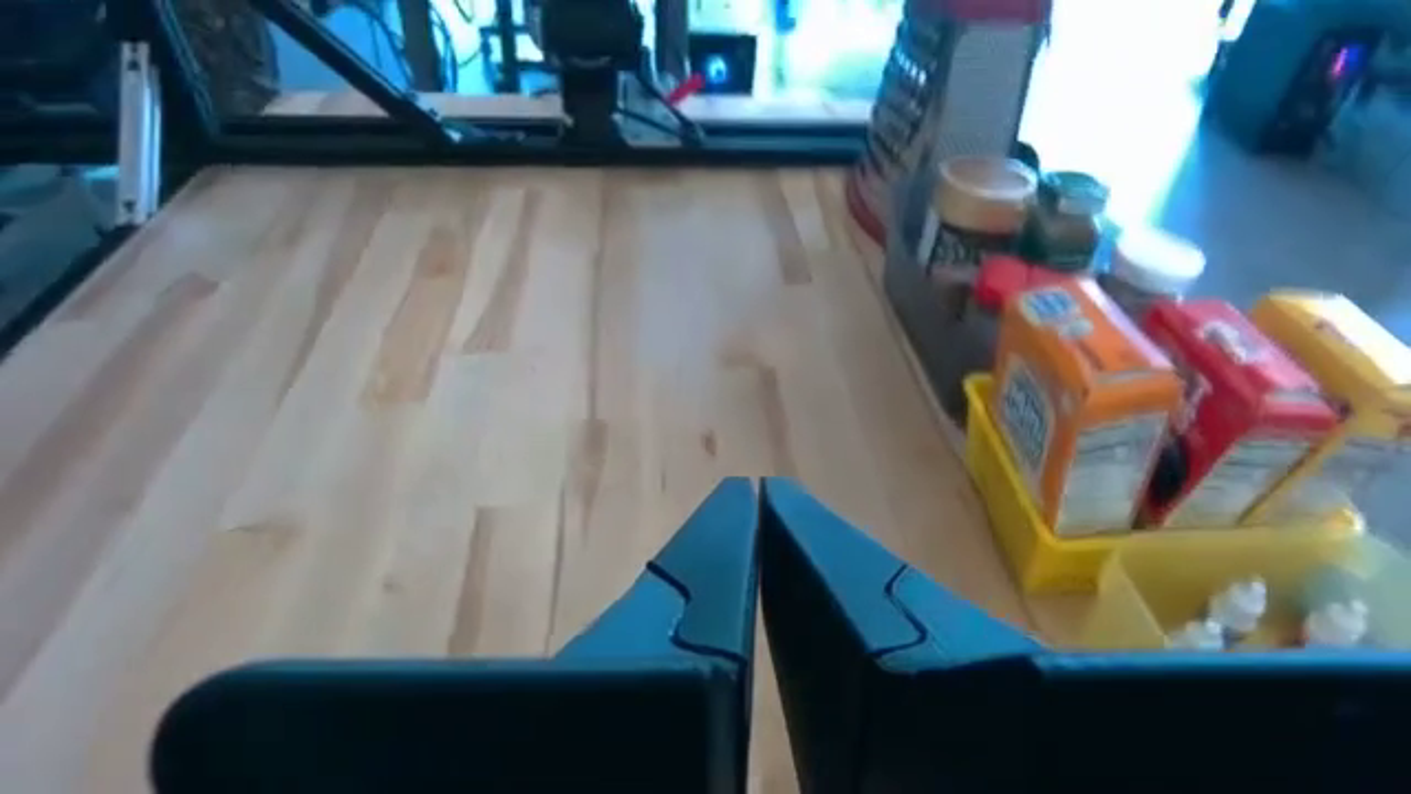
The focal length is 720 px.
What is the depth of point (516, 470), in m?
0.40
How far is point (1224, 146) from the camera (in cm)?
296.4
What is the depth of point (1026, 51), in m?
0.49
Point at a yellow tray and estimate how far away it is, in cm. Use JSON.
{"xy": [1054, 563], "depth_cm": 32.0}
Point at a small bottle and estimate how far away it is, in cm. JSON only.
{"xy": [1242, 603], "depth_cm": 30.4}
